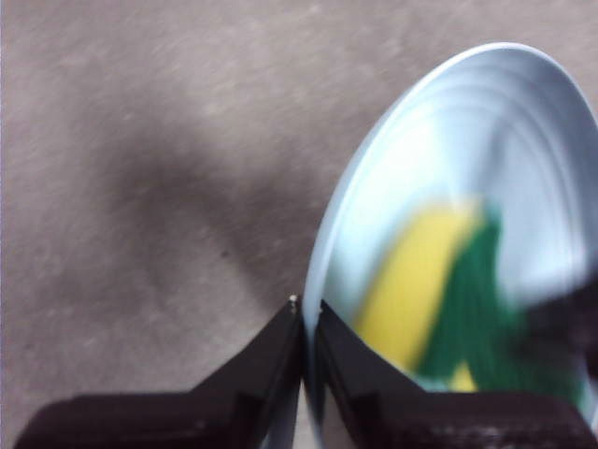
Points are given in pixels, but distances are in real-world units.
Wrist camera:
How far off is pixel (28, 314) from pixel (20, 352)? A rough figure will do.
about 2 centimetres

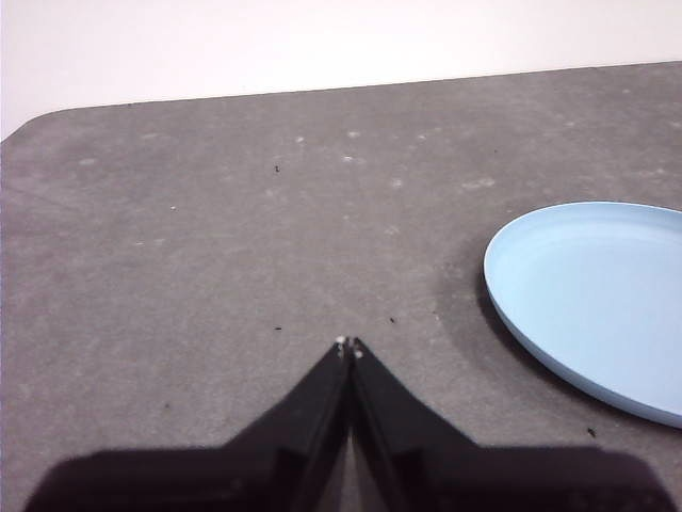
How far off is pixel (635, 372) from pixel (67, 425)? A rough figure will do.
about 30 centimetres

